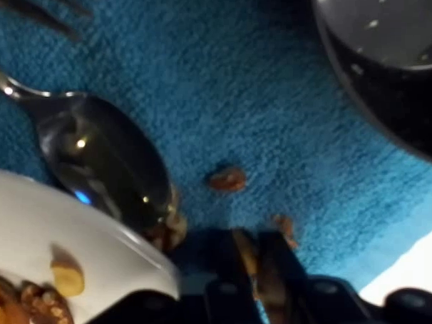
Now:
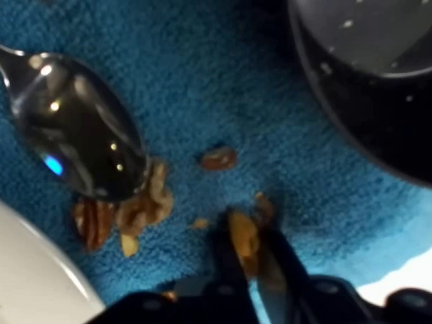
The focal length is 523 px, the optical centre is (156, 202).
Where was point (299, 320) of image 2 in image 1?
on the gripper
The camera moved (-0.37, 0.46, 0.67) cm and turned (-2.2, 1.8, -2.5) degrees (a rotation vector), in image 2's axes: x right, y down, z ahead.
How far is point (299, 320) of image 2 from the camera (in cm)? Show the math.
In image 1: it moves with the camera, so can't triangulate
Depth ≈ 13.1 cm
